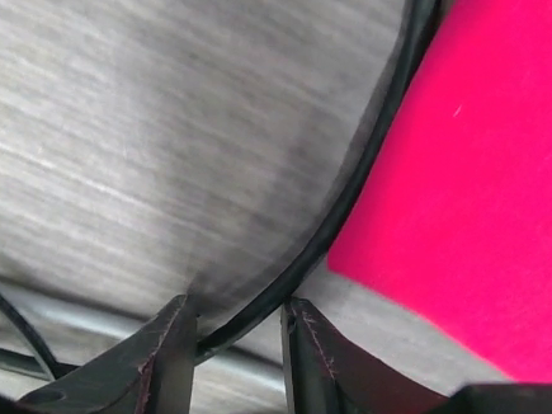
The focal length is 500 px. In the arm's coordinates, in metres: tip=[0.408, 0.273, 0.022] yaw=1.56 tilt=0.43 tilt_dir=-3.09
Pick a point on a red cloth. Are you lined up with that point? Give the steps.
Red cloth: pixel (527, 160)
Going straight down, the gripper lands at: (240, 308)
Error right in the picture ≈ 0.067 m
Error up in the picture ≈ 0.050 m
Picture right, in the arm's axes = (cos(yaw), sin(yaw)) = (cos(1.56), sin(1.56)) = (0.011, 1.000)
Picture up, in the arm's axes = (-sin(yaw), cos(yaw)) = (-1.000, 0.011)
Move = error right × picture right + error up × picture up = 0.067 × (0.011, 1.000) + 0.050 × (-1.000, 0.011) = (-0.049, 0.068) m
New position = tip + move = (0.408, 0.273) + (-0.049, 0.068) = (0.359, 0.341) m
Distance to move = √((-0.049)² + 0.068²) = 0.084 m
Lined up (within 0.02 m)? 0.084 ≥ 0.02, so no
